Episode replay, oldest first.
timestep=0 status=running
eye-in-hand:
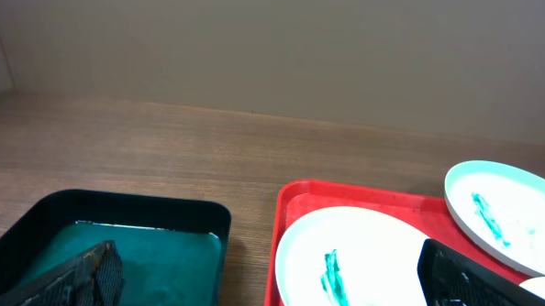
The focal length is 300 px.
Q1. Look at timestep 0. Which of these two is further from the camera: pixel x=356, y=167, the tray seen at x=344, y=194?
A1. Pixel x=356, y=167

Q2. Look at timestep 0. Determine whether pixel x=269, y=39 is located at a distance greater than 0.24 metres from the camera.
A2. Yes

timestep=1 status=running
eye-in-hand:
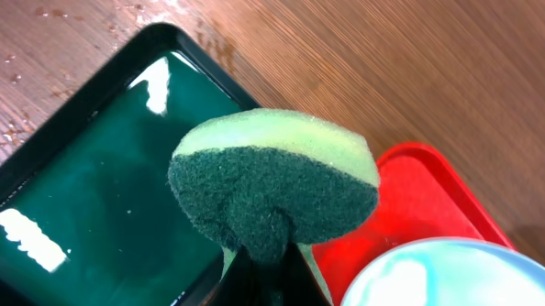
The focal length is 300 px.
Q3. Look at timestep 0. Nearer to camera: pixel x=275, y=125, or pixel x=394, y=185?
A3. Pixel x=394, y=185

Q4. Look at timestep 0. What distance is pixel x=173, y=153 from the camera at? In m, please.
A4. 0.460 metres

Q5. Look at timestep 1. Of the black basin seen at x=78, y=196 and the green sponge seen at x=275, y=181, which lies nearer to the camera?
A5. The green sponge

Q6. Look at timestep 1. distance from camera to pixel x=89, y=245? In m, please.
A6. 0.265 metres

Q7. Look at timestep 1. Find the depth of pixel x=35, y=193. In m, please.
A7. 0.257 metres

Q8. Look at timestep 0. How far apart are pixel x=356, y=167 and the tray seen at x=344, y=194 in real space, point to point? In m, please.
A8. 0.096 metres

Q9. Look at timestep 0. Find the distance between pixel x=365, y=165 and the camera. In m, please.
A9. 0.489 metres

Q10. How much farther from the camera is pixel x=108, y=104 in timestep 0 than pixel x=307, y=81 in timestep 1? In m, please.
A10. 0.283 metres

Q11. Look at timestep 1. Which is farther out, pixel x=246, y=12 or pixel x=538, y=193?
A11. Pixel x=538, y=193

